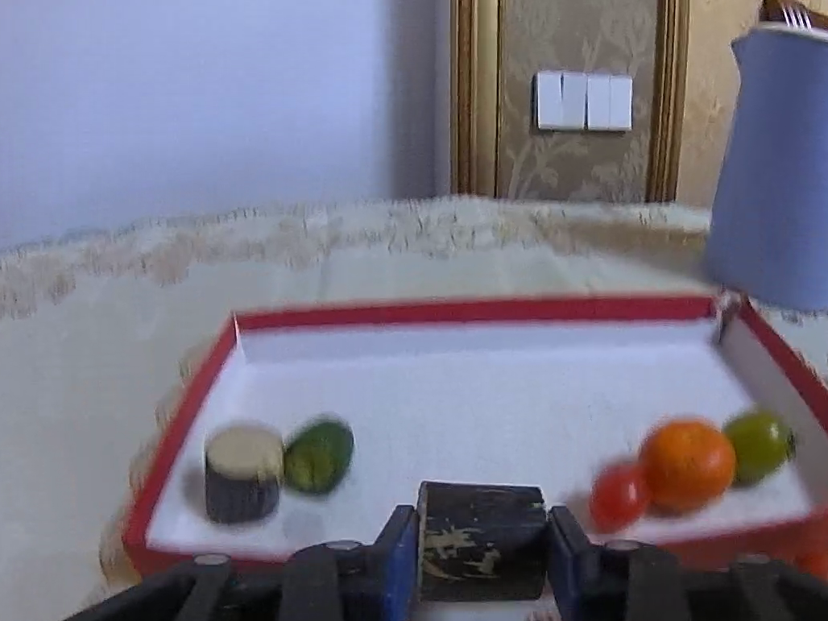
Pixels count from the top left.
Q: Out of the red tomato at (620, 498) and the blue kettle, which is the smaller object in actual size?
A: the red tomato
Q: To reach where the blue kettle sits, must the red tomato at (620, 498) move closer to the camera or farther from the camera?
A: farther
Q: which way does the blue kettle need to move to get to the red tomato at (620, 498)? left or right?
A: left
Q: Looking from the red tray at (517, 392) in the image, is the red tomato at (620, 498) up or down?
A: down
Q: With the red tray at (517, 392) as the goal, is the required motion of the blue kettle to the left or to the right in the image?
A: left
